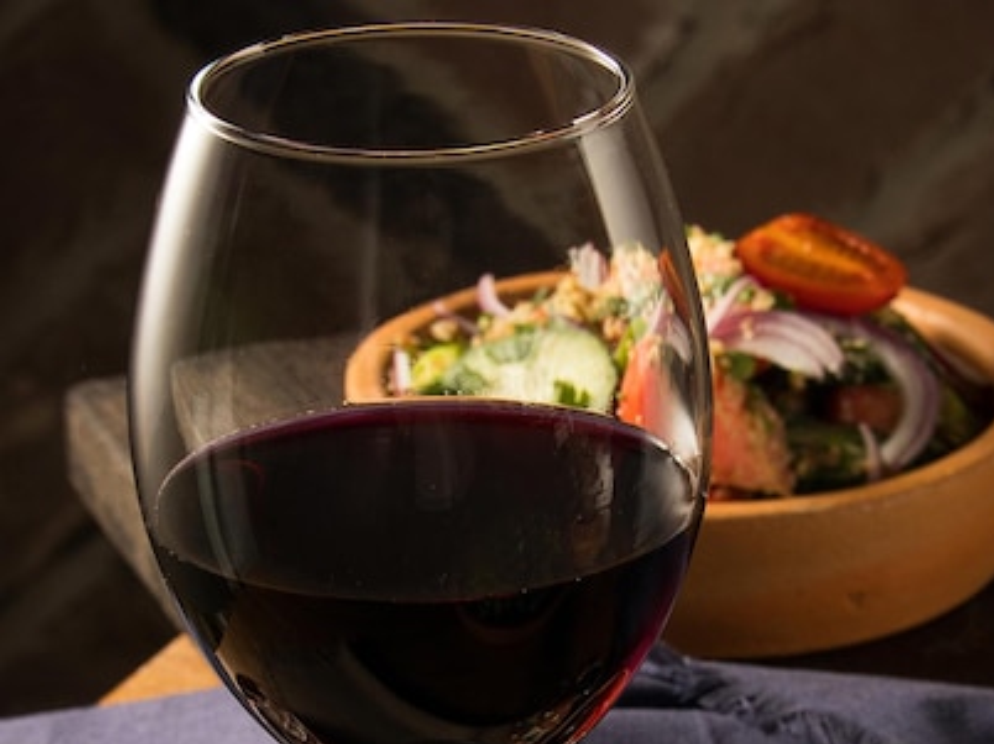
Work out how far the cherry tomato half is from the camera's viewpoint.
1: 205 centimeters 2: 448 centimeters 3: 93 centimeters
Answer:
3
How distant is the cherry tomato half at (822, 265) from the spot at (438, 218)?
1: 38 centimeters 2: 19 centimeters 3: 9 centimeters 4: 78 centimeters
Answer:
1
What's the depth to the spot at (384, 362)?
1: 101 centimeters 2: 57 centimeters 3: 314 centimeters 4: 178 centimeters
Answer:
2
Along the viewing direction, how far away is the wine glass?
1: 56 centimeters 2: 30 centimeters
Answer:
1
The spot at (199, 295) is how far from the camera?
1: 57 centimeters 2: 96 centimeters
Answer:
1
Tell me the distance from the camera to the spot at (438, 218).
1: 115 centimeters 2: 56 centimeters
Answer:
2
